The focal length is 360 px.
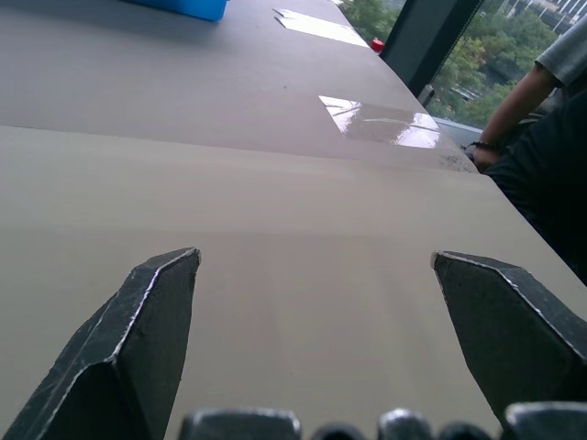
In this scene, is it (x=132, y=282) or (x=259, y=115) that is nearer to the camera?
(x=132, y=282)

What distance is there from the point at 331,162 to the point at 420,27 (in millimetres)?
833

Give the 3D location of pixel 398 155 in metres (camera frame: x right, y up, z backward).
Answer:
(0.079, 0.047, -0.263)

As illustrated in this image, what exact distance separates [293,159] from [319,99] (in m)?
0.10

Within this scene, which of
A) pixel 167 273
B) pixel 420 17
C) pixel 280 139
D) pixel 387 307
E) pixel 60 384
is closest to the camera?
pixel 60 384

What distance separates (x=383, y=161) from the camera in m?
0.25

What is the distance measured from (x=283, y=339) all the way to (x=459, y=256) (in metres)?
0.06

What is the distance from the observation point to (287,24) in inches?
15.23

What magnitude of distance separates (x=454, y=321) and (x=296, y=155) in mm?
139

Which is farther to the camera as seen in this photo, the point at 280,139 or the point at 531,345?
the point at 280,139

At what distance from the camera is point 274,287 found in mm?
133

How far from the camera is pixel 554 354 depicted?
0.06 metres

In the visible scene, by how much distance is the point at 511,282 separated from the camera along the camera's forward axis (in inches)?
2.81

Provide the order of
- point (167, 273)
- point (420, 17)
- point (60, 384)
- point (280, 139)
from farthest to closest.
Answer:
point (420, 17) → point (280, 139) → point (167, 273) → point (60, 384)

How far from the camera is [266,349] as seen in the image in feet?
0.36

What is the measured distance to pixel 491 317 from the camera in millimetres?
76

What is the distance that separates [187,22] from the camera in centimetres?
29.3

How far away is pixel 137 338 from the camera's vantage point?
0.06 m

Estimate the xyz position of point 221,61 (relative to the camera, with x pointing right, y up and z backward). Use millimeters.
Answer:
(-50, 116, -264)

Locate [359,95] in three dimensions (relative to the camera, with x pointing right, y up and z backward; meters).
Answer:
(0.061, 0.109, -0.316)

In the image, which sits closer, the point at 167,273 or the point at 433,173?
the point at 167,273

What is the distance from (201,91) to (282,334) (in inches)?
6.58
